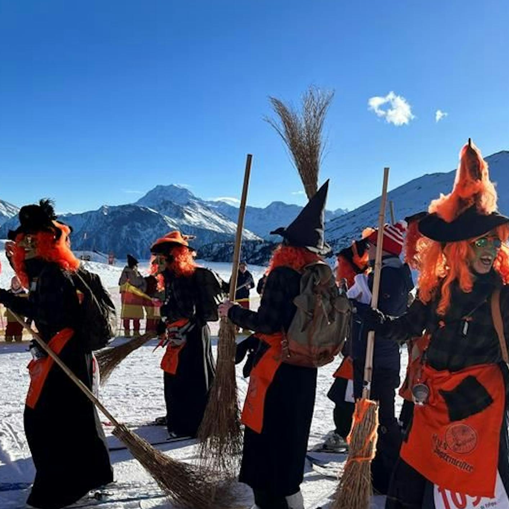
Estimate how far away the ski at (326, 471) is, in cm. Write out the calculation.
Opposite edges: (311, 467), (341, 474)
Actual span ≈ 23.4 cm
Span in the image = √((341 − 311)² + (474 − 467)²) = 31 px
Focal length ≈ 530 px
Depth = focal length × actual span ÷ span in the image = 530 × 23.4 ÷ 31 = 400.1 cm
